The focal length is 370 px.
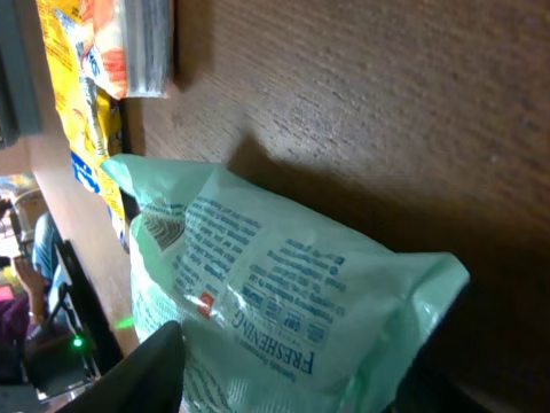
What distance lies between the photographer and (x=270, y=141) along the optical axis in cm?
11.7

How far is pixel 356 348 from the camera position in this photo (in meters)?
0.070

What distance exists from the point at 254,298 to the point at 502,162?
5.6 cm

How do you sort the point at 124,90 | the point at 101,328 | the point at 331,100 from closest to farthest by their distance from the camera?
the point at 331,100, the point at 124,90, the point at 101,328

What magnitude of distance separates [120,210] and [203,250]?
0.159 m

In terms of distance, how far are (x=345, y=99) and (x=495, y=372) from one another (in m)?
0.067

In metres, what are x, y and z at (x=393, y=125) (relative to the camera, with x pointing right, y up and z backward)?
(0.026, 0.018, -0.081)

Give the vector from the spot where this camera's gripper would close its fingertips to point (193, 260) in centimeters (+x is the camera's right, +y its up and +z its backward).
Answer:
(-2.1, 2.0, -0.6)

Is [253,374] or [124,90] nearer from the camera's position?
[253,374]

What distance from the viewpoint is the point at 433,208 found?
7.8cm

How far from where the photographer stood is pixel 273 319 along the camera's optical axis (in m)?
0.080

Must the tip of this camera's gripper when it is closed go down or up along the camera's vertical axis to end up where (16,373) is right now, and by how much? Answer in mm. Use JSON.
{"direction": "down", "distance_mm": 155}

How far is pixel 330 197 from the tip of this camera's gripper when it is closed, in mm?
41

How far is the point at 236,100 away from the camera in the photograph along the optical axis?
0.127 meters

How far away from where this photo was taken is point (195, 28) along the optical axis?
0.447 feet

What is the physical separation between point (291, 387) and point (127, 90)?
0.119 meters

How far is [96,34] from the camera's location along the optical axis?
0.133 metres

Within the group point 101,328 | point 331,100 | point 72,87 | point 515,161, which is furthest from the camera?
point 101,328

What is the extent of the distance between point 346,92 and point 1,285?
10.146ft

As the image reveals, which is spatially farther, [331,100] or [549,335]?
[331,100]

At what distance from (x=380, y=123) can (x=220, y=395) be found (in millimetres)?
73

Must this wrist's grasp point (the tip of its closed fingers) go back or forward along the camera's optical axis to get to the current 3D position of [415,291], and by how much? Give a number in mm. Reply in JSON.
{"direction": "back", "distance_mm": 27}

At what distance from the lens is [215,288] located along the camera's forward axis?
0.092m

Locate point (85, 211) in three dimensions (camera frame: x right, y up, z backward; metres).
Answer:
(-0.210, -0.006, -0.410)

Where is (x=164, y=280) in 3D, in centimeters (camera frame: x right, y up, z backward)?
(-3.1, -2.1, -10.4)

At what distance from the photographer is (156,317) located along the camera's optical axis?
0.349 feet
